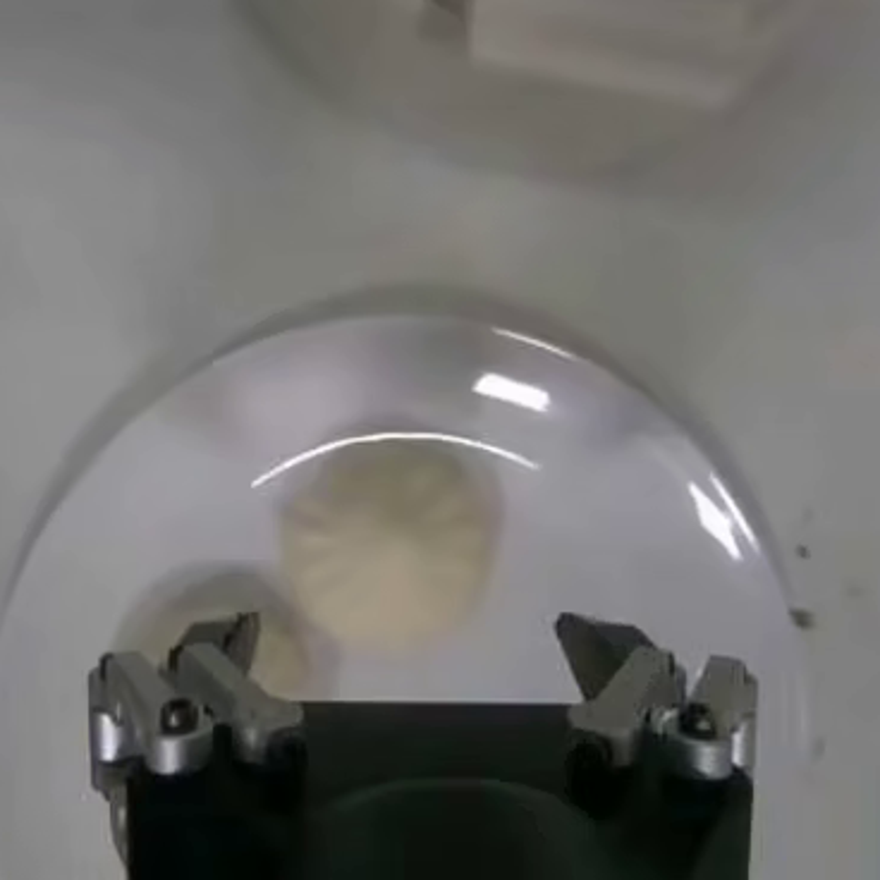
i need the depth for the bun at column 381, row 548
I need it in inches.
12.1

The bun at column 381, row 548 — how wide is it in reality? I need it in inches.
3.3

